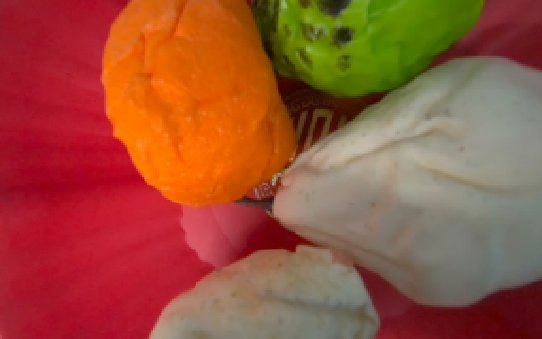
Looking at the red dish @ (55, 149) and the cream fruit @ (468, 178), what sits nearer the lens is the cream fruit.
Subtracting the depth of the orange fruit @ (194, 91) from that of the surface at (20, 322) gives 2.5cm.
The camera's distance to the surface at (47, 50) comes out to 11.1cm.
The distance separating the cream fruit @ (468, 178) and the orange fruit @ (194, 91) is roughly 6.9cm.
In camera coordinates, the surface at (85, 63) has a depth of 12.0cm.
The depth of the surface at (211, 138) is 8.0cm.
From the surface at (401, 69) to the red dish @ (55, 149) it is 12.4cm.
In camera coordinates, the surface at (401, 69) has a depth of 8.6cm.
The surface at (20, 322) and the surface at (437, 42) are 15.5cm apart.
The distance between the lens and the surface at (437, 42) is 8.2cm.
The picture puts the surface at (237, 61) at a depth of 7.8cm.
